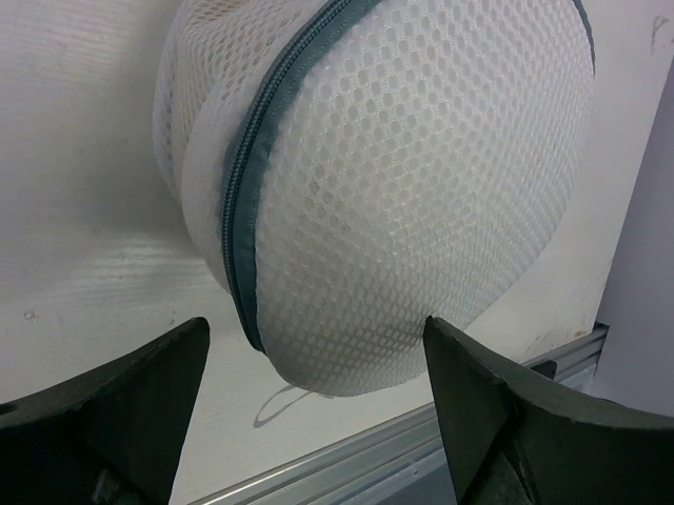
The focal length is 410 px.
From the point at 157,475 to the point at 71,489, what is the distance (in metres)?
0.038

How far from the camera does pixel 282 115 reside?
0.324 ft

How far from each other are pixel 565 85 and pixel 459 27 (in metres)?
0.056

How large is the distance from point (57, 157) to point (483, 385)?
195mm

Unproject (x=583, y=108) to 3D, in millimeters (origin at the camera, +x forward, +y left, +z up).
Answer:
(156, -93, 57)

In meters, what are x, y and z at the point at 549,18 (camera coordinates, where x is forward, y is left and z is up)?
(0.127, -0.065, 0.075)

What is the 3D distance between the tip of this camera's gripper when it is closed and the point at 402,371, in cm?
3.8

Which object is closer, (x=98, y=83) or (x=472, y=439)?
(x=472, y=439)

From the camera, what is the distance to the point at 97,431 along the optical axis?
79 mm

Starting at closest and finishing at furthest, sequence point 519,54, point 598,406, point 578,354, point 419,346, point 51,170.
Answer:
point 598,406, point 519,54, point 419,346, point 51,170, point 578,354

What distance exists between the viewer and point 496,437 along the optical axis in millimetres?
86

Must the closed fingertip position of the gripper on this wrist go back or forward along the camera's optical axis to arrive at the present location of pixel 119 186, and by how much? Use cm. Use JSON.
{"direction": "forward", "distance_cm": 5.1}

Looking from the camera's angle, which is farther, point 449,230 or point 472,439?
point 449,230

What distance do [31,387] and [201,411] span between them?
3.68 inches

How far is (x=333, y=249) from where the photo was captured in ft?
0.383

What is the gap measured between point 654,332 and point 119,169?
783mm

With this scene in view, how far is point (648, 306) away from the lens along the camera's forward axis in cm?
66.1

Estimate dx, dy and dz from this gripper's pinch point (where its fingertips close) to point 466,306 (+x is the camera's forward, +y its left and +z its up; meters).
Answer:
(0.013, -0.057, 0.006)

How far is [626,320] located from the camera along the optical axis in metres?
0.687

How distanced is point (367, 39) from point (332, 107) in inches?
0.73

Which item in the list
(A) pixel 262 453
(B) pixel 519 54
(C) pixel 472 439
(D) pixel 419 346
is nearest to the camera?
(C) pixel 472 439

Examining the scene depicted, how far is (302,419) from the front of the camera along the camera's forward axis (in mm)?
315

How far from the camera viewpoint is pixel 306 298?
0.397ft

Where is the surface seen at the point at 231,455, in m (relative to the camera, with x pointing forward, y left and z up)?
(0.284, 0.075, -0.135)

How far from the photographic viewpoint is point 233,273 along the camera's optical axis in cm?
11.4

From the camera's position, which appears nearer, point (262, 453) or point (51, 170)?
point (51, 170)

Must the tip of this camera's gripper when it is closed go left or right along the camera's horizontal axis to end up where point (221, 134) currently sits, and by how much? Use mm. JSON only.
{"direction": "left", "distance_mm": 23}
